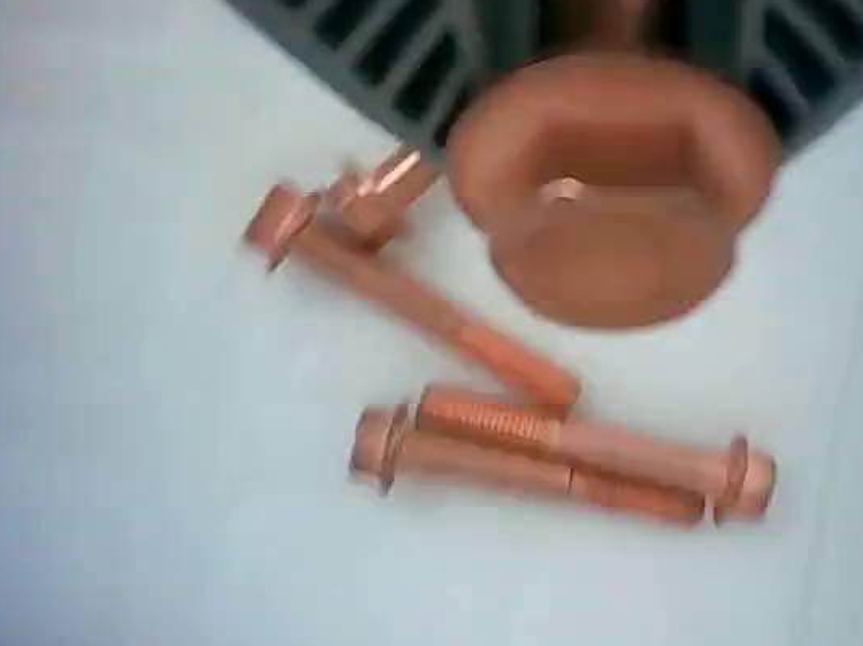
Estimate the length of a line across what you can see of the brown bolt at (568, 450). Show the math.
Physical span ≈ 13.8 cm
Edge pixels: (419, 425), (773, 486)
Span in the image = √((773 - 419)² + (486 - 425)²) = 359 px
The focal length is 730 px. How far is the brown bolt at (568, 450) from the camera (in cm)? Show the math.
Distance from the camera = focal length · physical span / span in the image = 730 · 13.8 / 359 = 28.1 cm
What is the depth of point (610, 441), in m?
0.29
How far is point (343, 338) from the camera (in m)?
0.33
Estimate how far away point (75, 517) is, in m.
0.32
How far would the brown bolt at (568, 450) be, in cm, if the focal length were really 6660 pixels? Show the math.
Distance from the camera = focal length · physical span / span in the image = 6660 · 13.8 / 359 = 256.0 cm
